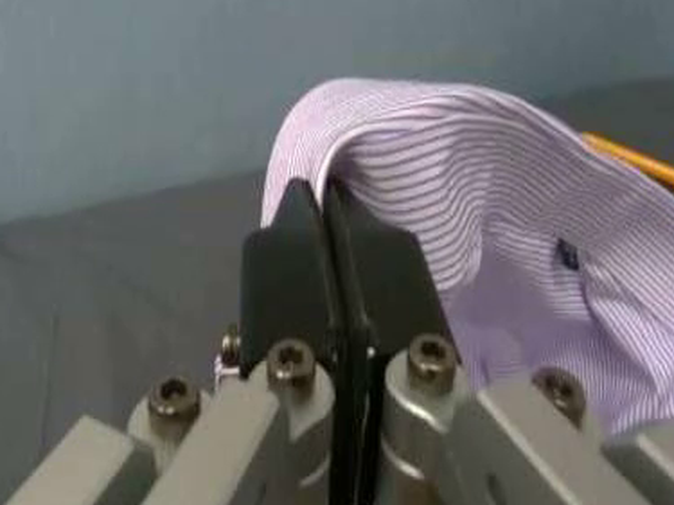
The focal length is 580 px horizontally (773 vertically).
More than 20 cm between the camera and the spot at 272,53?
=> yes
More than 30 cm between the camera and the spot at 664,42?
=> yes
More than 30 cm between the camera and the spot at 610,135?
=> yes
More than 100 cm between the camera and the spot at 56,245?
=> no
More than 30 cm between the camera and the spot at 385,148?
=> no
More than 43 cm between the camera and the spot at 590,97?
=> yes
